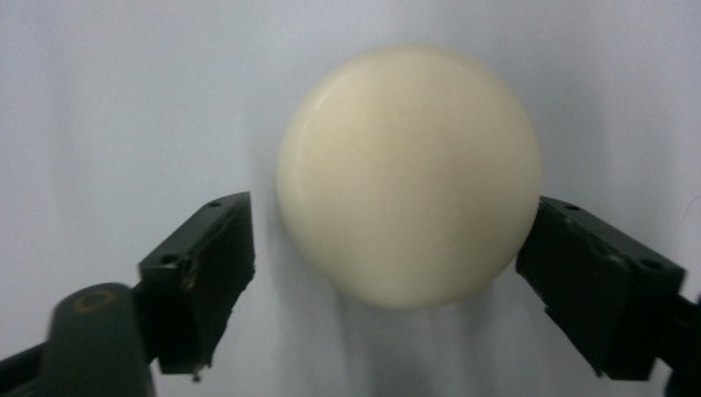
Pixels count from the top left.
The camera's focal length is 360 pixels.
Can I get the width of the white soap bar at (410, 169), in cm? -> The white soap bar at (410, 169): about 6.3 centimeters.
